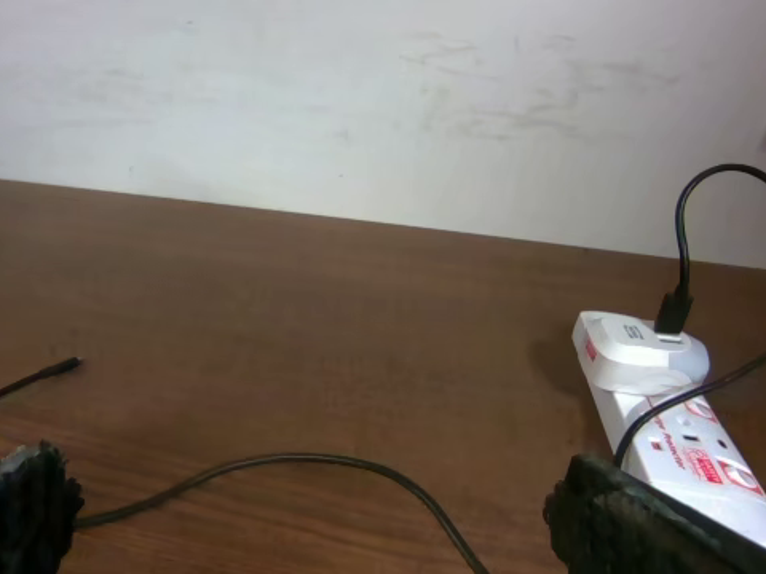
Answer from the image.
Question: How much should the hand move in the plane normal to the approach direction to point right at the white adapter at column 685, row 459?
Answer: right by 20.4 centimeters and down by 13.6 centimeters

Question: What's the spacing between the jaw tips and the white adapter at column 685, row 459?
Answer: 28.7 centimeters

